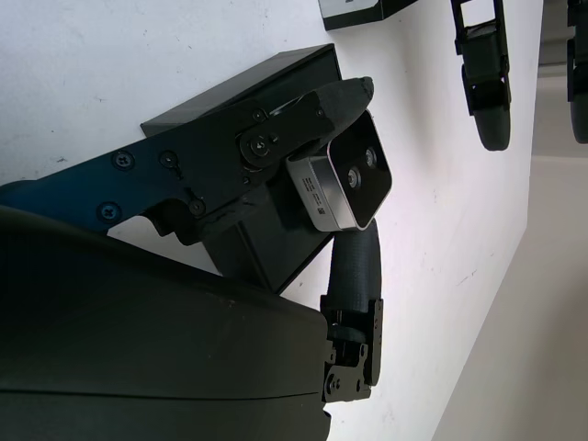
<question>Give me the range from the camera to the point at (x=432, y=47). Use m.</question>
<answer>0.329m</answer>
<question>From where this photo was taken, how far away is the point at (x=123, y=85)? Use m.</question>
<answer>0.142m</answer>
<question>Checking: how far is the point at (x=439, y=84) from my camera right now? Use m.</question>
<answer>0.357m</answer>
